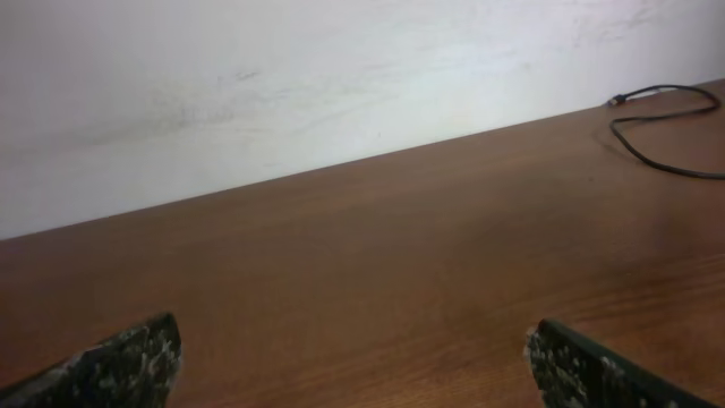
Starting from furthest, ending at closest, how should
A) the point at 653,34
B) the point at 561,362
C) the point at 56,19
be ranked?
1. the point at 653,34
2. the point at 56,19
3. the point at 561,362

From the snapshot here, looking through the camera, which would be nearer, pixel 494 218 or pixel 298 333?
pixel 298 333

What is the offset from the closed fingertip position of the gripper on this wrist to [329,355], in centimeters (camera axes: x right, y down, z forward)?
(-2.7, 8.8, 20.1)

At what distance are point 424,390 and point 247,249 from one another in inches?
10.85

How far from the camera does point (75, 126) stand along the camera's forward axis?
533mm

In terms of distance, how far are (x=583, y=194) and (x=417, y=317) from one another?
268mm

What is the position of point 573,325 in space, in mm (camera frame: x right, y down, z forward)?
(163, 93, 282)

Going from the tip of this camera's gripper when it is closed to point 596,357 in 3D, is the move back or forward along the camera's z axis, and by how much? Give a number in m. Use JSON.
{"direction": "back", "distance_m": 0.022}

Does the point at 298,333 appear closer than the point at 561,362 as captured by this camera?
No

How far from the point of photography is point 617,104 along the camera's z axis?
0.658 metres

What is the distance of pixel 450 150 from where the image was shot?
60.7 centimetres

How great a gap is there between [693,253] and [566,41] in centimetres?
42.3

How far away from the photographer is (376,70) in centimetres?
57.3

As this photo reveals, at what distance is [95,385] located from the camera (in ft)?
0.210

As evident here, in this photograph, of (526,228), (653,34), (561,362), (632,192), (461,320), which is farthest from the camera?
(653,34)

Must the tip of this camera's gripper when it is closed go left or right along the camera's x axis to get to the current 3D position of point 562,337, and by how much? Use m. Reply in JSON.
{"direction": "right", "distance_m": 0.047}

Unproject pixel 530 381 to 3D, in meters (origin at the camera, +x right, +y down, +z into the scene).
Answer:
(0.115, 0.121, 0.250)

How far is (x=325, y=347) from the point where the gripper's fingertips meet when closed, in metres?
0.226

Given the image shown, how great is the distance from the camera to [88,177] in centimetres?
57.0

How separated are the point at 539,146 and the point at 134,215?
25.58 inches

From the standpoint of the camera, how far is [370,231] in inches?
17.28

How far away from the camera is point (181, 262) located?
17.58 inches

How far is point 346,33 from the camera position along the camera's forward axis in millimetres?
541

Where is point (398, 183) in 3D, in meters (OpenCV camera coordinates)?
(0.051, -0.031, 0.536)

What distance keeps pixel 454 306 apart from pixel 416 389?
0.084 m

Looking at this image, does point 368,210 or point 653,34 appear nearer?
point 368,210

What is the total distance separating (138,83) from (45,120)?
5.70 inches
